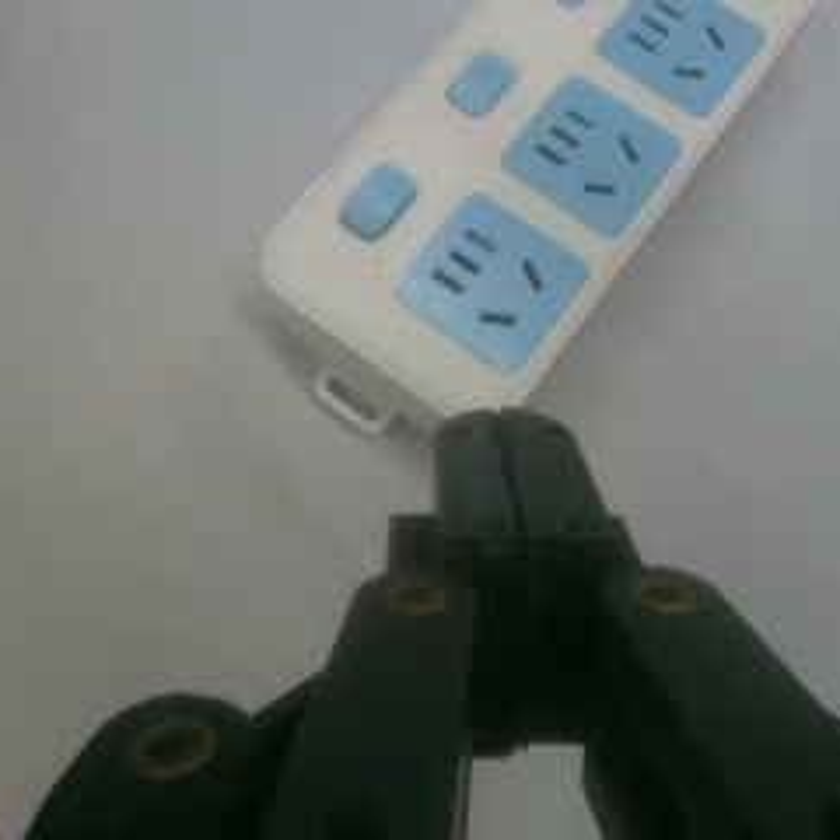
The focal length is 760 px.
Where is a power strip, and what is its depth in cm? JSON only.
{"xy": [442, 257], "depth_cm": 17.7}
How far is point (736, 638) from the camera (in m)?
0.067
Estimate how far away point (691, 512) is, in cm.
19.5
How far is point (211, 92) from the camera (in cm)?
21.9
